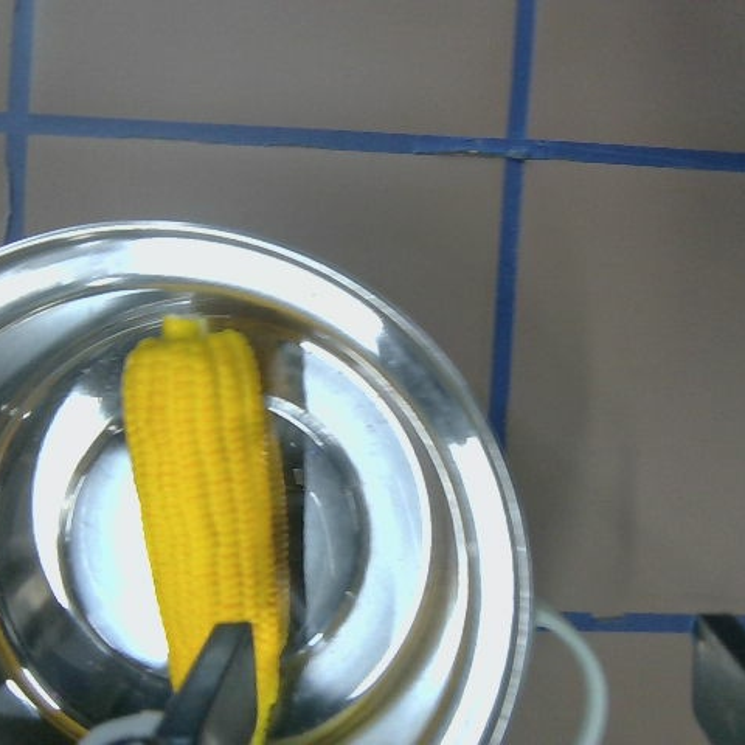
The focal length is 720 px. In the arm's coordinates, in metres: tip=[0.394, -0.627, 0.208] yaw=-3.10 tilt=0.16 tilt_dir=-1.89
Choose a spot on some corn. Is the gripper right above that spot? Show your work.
Corn: pixel (200, 441)
Spot straight below the gripper: (426, 518)
Error right in the image ≈ -0.090 m
Error up in the image ≈ 0.039 m
Image right, in the arm's axes = (cos(yaw), sin(yaw)) = (cos(-3.10), sin(-3.10)) = (-0.999, -0.042)
Image up, in the arm's axes = (-sin(yaw), cos(yaw)) = (0.042, -0.999)
Move = error right · image right + error up · image up = -0.090 · (-0.999, -0.042) + 0.039 · (0.042, -0.999) = (0.092, -0.035) m
New position = tip + move = (0.394, -0.627) + (0.092, -0.035) = (0.486, -0.662) m
Length of the move = √(0.092² + (-0.035)²) = 0.098 m
Lined up (within 0.02 m)? 0.098 ≥ 0.02, so no
